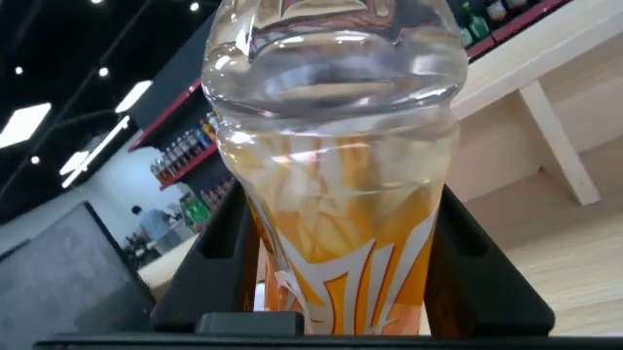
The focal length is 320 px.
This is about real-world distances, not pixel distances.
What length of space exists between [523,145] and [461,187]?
0.324 feet

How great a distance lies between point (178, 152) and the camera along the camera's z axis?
2.181 metres

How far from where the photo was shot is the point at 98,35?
299.8 cm

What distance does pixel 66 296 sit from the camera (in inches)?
25.45

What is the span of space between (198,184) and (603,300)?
2420mm

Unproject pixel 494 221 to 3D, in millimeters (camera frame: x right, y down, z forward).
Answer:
(246, 62, 421)

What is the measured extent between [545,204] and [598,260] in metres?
0.105

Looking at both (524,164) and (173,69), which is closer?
(524,164)

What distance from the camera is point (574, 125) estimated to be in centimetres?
39.2

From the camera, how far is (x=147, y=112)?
2.263 m

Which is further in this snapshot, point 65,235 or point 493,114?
point 65,235

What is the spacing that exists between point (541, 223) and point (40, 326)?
924mm

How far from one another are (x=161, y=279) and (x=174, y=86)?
183.4cm

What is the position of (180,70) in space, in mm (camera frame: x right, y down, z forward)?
(-862, -698, 2110)

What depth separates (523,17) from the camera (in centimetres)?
147.5

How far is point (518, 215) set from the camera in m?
0.403

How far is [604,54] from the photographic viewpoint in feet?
1.149

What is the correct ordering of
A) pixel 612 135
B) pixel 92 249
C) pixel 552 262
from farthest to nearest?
pixel 92 249 → pixel 612 135 → pixel 552 262

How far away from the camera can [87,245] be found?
626mm

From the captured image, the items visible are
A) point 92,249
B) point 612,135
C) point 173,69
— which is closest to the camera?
point 612,135

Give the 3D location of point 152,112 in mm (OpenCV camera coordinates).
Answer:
(-1120, -447, 2249)

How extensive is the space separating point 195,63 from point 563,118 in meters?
2.099

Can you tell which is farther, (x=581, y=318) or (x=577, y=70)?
(x=577, y=70)
